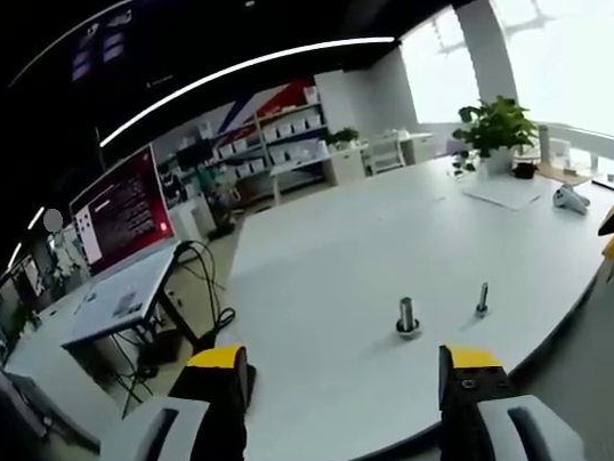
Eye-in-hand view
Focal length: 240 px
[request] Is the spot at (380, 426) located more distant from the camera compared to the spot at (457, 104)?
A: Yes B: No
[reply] B: No
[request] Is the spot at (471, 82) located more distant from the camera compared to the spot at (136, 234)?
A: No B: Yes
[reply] B: Yes
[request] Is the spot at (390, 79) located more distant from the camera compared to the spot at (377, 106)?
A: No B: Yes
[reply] A: No
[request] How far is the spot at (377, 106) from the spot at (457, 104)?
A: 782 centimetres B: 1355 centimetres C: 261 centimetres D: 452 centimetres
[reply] C: 261 centimetres
